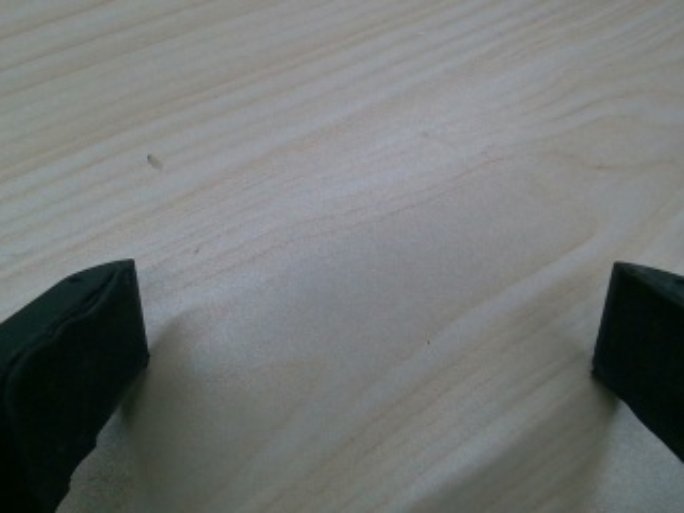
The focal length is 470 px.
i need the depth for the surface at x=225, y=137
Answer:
In camera coordinates, the surface at x=225, y=137 has a depth of 12.1 cm.
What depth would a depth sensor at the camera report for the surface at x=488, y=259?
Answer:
From where the picture was taken, the surface at x=488, y=259 is about 10.7 cm away.
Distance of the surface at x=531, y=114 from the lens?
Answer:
Along the camera's viewing axis, the surface at x=531, y=114 is 12.7 cm out.
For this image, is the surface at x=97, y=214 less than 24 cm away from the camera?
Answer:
Yes
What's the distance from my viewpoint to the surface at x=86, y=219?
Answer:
Looking through the camera, the surface at x=86, y=219 is about 11.0 cm away.
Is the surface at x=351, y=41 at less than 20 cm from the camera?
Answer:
Yes
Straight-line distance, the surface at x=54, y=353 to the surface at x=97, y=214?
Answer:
The straight-line distance between the surface at x=54, y=353 and the surface at x=97, y=214 is 5.8 cm.
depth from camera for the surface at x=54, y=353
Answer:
Relative to the camera, the surface at x=54, y=353 sits at a depth of 6.1 cm.
